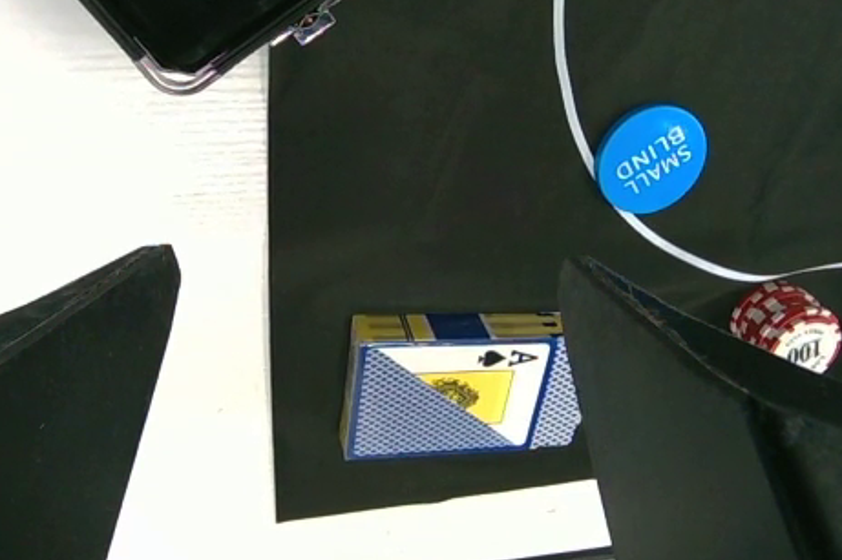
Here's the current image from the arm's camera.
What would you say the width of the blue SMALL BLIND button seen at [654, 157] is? Around 50 millimetres
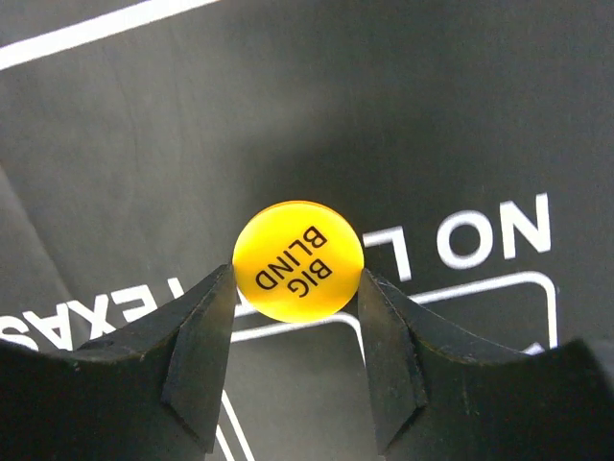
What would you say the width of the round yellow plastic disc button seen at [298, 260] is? Around 49 millimetres
